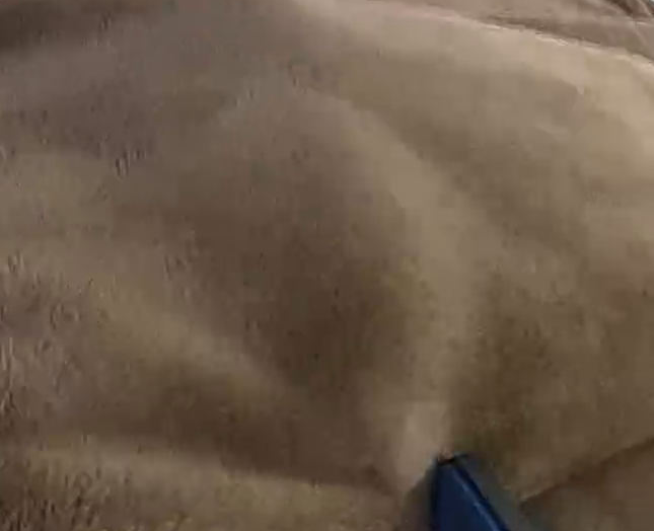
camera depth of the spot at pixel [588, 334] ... 0.13 m
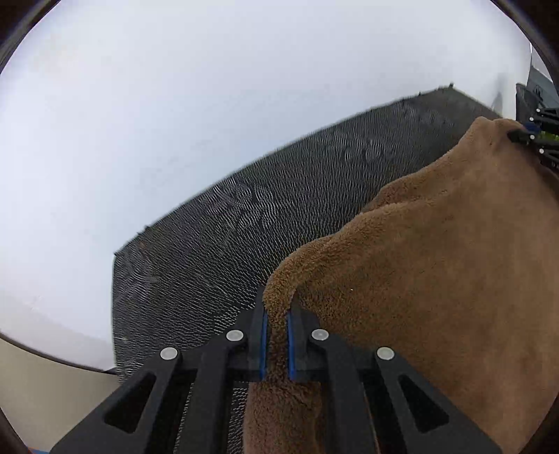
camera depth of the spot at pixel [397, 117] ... 0.27 m
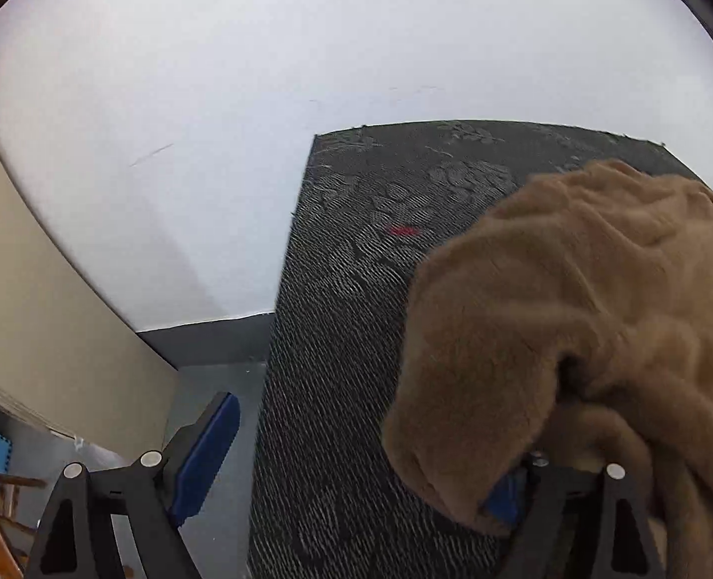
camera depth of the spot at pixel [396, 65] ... 0.37 m
